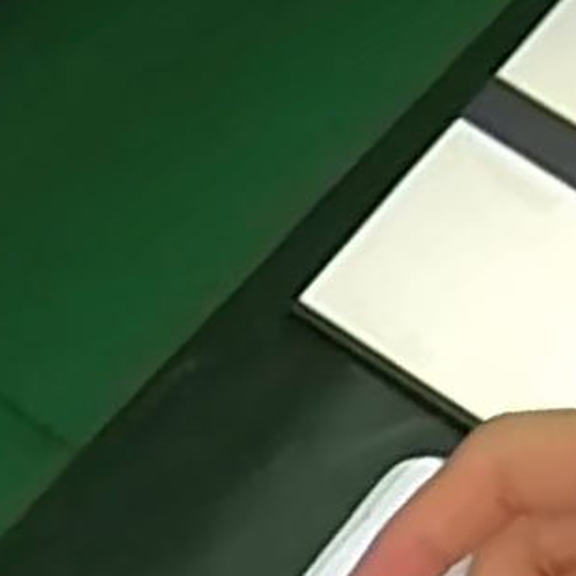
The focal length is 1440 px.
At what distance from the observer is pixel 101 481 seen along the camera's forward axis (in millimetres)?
364

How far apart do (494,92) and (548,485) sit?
0.17 metres

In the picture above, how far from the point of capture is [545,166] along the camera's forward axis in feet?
1.31

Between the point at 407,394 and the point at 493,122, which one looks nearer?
the point at 407,394

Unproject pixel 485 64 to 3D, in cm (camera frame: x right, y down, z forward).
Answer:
(5.7, -6.5, 42.0)

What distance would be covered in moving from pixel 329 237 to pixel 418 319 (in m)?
0.03

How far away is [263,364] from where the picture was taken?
37.6 centimetres

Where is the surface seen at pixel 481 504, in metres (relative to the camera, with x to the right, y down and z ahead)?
(0.039, 0.044, 0.288)

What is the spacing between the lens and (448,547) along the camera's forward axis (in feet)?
0.96

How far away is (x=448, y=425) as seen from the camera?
36.3cm

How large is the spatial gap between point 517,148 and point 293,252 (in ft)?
0.23

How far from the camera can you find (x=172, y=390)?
374mm

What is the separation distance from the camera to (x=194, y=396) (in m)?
0.37

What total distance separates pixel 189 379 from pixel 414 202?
7.8 cm

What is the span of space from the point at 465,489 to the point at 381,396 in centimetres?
8.1

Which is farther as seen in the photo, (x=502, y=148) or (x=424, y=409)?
(x=502, y=148)

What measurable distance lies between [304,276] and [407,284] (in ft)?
0.09

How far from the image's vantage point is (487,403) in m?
0.36

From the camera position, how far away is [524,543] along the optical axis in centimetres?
29.0

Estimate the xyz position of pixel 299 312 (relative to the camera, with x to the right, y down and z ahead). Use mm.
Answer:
(3, 6, 379)
